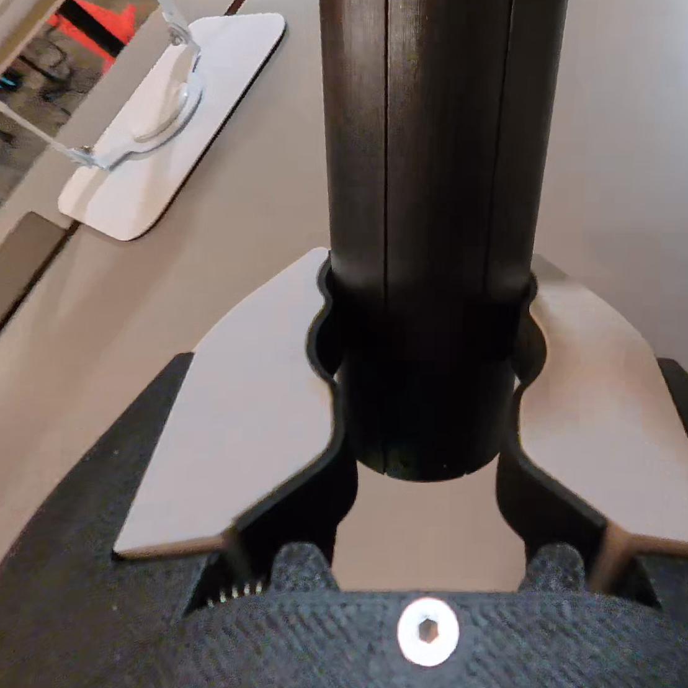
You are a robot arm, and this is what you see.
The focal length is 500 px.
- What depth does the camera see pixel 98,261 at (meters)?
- Approximately 0.420 meters.
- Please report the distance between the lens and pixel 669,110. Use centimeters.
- 18.9 centimeters, roughly.
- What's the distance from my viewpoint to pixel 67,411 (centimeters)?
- Its depth is about 36.3 centimeters.
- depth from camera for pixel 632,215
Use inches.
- 7.3 inches from the camera.
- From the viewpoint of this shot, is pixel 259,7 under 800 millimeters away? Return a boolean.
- true
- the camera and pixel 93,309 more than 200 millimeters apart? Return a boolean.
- true
